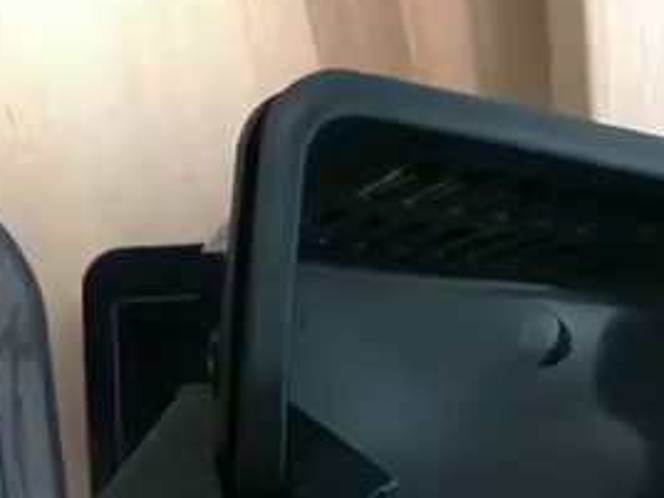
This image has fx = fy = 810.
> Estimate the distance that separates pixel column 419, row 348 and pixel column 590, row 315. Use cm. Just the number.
3.8
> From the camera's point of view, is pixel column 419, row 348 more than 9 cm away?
yes
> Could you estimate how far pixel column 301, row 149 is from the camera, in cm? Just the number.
8.7
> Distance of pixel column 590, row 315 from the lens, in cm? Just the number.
17.2
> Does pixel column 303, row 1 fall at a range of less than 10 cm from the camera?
no
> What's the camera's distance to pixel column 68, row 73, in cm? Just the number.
18.9
